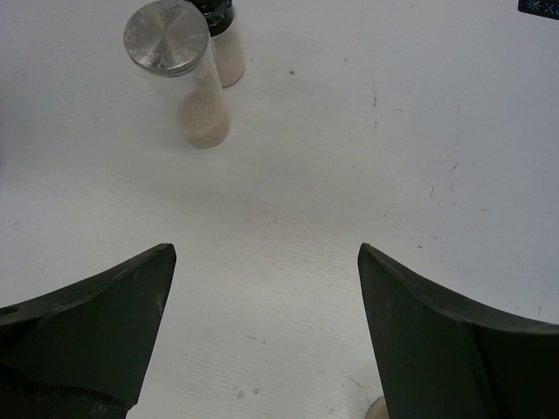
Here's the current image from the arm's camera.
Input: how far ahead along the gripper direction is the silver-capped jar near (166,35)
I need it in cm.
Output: 20.3 cm.
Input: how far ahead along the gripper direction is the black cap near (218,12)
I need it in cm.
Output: 28.3 cm.
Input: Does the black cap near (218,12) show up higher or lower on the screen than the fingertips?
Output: Higher.
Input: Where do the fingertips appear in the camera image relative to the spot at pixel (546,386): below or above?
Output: Above.
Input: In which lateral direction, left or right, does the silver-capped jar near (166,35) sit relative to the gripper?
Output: Left.
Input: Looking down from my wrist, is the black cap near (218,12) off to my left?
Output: Yes.
